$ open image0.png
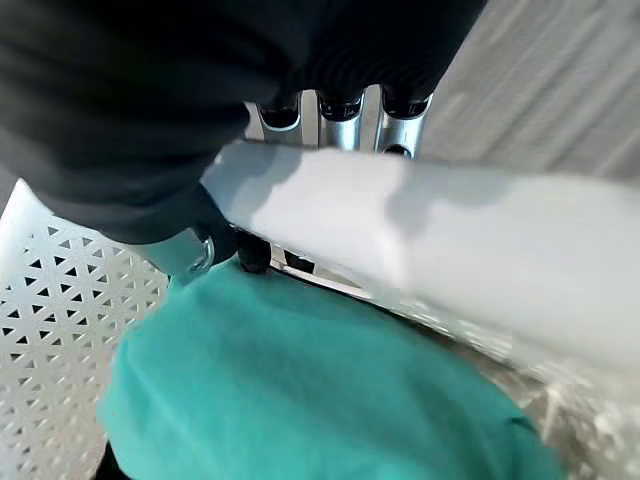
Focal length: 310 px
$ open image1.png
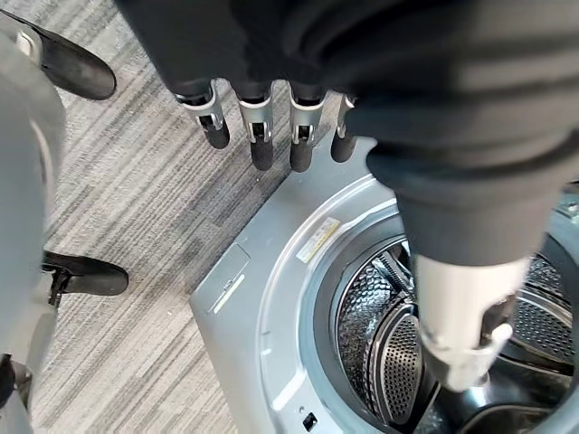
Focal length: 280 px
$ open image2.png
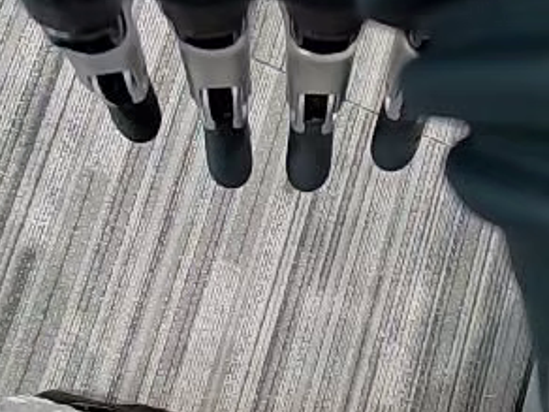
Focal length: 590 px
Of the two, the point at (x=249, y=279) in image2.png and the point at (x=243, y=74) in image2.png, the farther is the point at (x=249, y=279) in image2.png.
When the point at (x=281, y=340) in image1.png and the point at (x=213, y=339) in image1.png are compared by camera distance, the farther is the point at (x=213, y=339) in image1.png.
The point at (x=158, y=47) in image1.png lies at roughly 7 centimetres from the camera.
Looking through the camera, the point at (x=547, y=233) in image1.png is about 29 centimetres away.
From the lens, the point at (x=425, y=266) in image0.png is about 7 centimetres away.
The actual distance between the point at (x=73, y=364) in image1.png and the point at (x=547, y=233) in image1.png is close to 81 centimetres.
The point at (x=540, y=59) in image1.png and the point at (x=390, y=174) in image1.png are 3 centimetres apart.
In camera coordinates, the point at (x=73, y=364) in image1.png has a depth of 57 centimetres.
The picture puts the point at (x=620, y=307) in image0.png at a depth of 5 centimetres.
